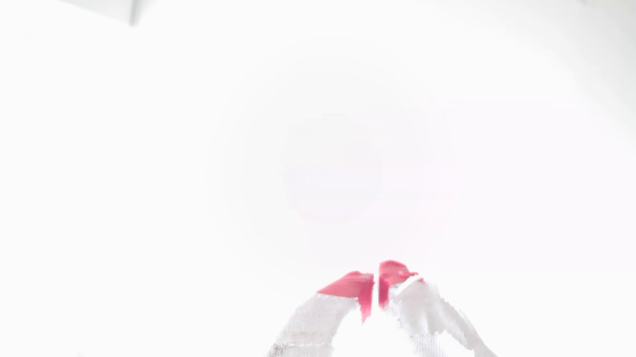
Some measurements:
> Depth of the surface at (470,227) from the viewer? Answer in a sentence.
The z-distance from the camera to the surface at (470,227) is 26.5 cm.
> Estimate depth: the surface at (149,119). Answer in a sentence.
The surface at (149,119) sits 27.5 cm from the camera.
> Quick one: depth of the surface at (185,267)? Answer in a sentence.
The surface at (185,267) lies at roughly 30.1 cm from the camera.
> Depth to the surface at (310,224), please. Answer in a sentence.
The image puts the surface at (310,224) at a depth of 27.8 cm.
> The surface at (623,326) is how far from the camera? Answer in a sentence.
By my estimate, the surface at (623,326) is 26.2 cm from the camera.
